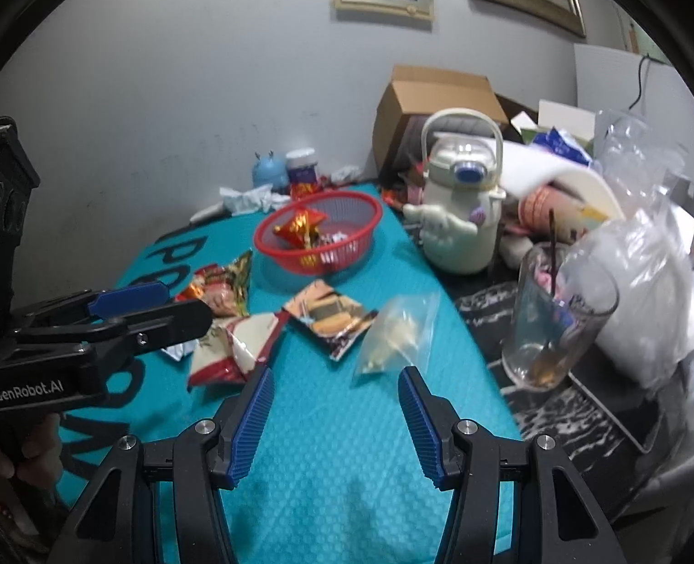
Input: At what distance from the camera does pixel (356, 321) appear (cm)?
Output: I'd say 26.8 centimetres.
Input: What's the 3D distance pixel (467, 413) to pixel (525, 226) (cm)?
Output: Best guess: 32.7 centimetres.
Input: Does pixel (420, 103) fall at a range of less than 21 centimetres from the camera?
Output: No
